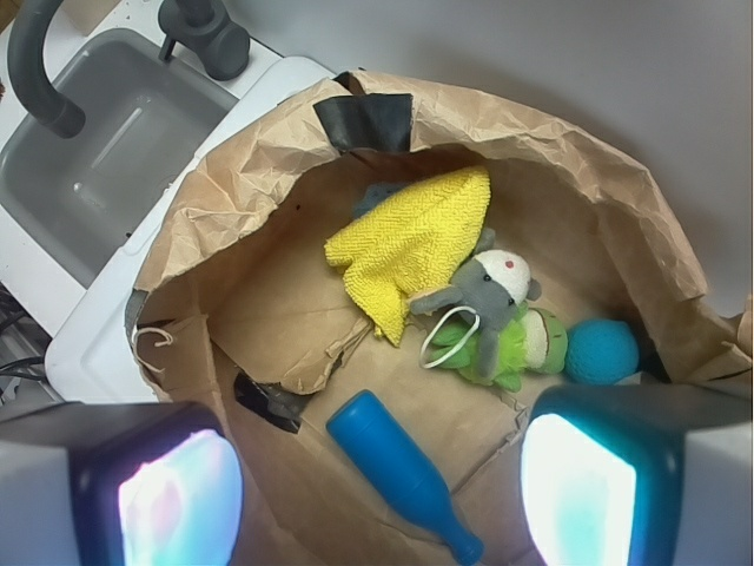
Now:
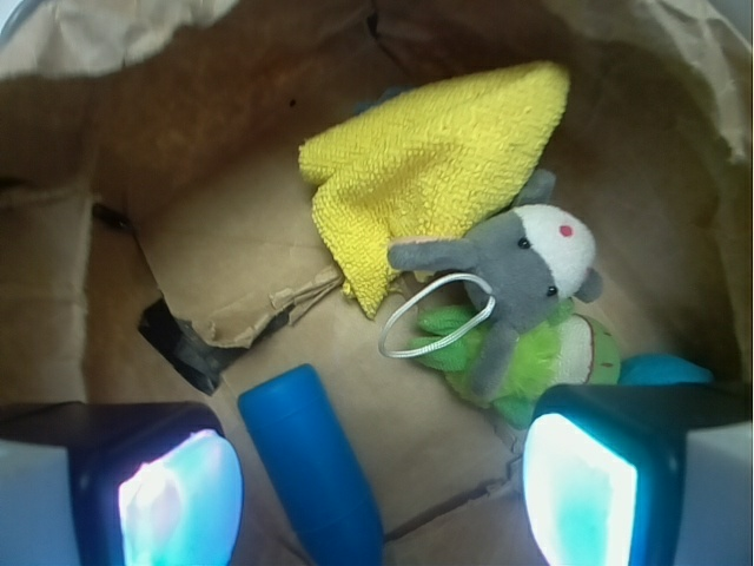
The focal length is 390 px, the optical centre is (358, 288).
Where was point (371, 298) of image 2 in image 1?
[395, 333]
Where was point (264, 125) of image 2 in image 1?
[281, 228]
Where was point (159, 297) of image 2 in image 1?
[238, 373]
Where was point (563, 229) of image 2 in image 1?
[507, 263]
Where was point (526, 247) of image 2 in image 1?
[488, 279]
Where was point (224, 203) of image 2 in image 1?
[267, 291]
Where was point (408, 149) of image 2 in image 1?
[404, 239]
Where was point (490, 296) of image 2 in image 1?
[476, 315]
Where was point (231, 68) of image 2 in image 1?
hidden
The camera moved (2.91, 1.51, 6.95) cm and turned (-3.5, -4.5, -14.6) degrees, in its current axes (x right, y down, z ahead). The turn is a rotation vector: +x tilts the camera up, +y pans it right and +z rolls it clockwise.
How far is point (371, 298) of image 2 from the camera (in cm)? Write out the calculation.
Match in image 1: (395, 333)
Lens distortion: small
Corrected for the turn = (395, 333) rotated by (3.5, 4.5, 14.6) degrees = (416, 321)
Parallax in x = 416 - 371 = 45 px
Pixels from centre = 416 - 358 = 58 px
Depth = (focal length · move right - pixels from centre · move ahead) / parallax = (390 · 2.91 - 58 · 6.95) / 45 = (1134.9 - 403.1) / 45 = 731.8 / 45 = 16.3 cm
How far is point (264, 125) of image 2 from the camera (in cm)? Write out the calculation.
Match in image 1: (281, 228)
Lens distortion: small
Corrected for the turn = (281, 228) rotated by (3.5, 4.5, 14.6) degrees = (332, 191)
Parallax in x = 332 - 264 = 68 px
Pixels from centre = 332 - 358 = -26 px
Depth = (focal length · move right - pixels from centre · move ahead) / parallax = (390 · 2.91 - (-26) · 6.95) / 68 = (1134.9 - (-180.7)) / 68 = 1315.6 / 68 = 19.3 cm
